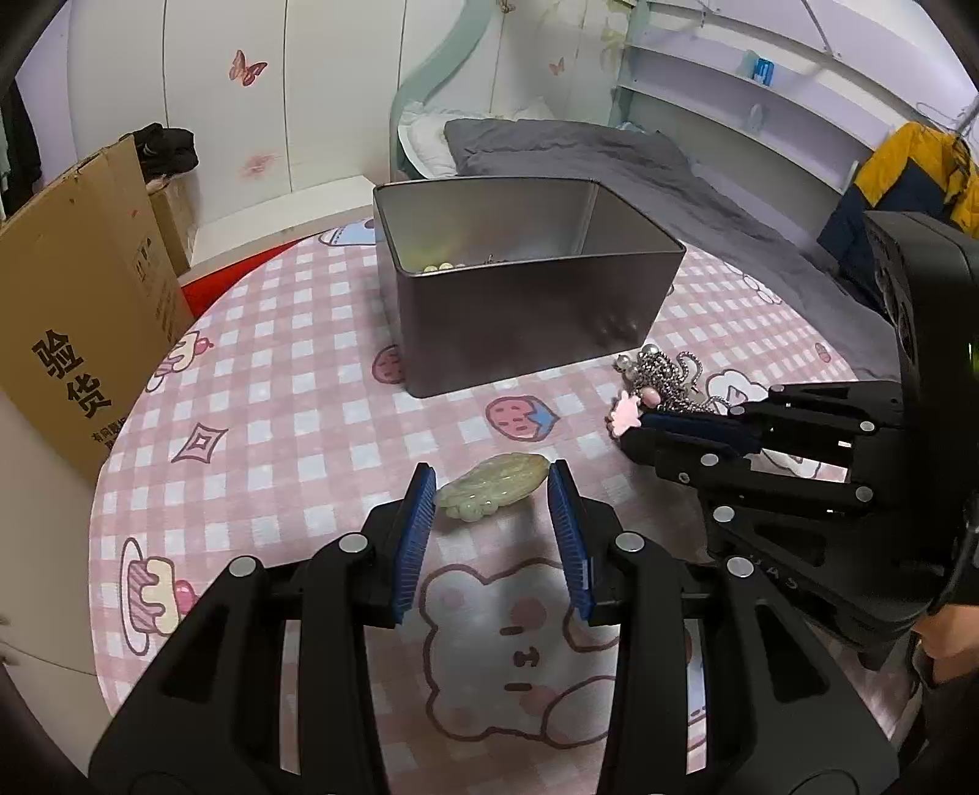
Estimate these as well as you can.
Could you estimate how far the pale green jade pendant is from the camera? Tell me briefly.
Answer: Approximately 11.4 centimeters.
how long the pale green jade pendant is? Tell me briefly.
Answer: around 4.0 centimeters
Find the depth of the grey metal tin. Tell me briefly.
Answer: Somewhere near 15.9 centimeters.
